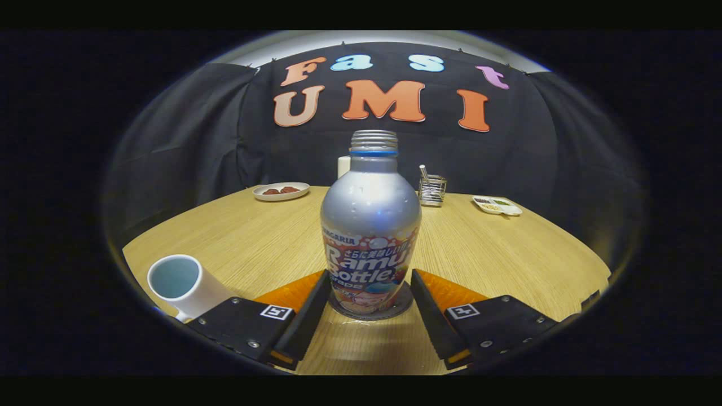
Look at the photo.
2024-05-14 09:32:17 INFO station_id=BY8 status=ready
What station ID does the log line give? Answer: BY8
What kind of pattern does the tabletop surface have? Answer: Light wood grain
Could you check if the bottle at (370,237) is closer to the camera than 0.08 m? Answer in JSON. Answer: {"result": false}
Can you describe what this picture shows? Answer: A gripper with black and orange fingers is around a silver bottle on a wooden table, with a cup and some dishes nearby and colourful letters on a dark curtain behind.
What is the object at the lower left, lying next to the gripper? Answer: A white cup on its side
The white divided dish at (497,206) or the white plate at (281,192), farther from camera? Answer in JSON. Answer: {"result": "white plate"}
